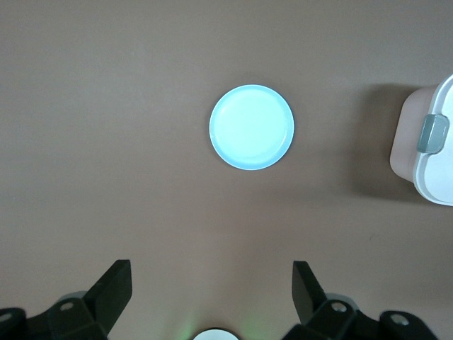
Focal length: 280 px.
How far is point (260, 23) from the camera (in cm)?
57.7
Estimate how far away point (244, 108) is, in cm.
60.9
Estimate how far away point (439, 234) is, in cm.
65.7
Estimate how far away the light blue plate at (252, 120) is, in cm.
61.3
